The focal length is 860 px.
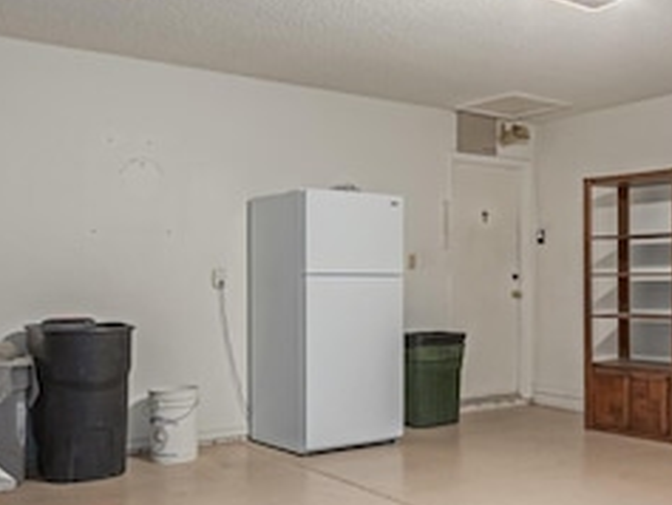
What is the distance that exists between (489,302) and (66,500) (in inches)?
155

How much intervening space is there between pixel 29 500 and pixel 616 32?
158 inches

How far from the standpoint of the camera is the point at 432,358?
6.41 meters

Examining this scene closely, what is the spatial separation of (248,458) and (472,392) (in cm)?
242

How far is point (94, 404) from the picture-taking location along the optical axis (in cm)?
501

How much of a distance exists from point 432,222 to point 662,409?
2.42 metres

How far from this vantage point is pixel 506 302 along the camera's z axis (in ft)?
24.5

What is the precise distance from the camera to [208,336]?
6.11 meters

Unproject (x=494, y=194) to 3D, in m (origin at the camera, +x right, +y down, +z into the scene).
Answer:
(1.41, -0.50, 7.45)

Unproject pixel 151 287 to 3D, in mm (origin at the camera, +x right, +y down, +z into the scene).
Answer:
(-1160, 251, 5967)

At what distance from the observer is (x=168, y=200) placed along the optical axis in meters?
6.03

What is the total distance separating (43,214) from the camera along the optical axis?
5.65m

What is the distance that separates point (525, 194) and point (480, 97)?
4.32 ft

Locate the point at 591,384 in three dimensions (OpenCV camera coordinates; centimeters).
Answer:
(194, 100, 626)

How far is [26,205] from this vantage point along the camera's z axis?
18.4 ft

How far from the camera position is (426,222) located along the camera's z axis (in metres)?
7.04

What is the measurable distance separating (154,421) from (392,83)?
284cm

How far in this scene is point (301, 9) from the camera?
4700 millimetres
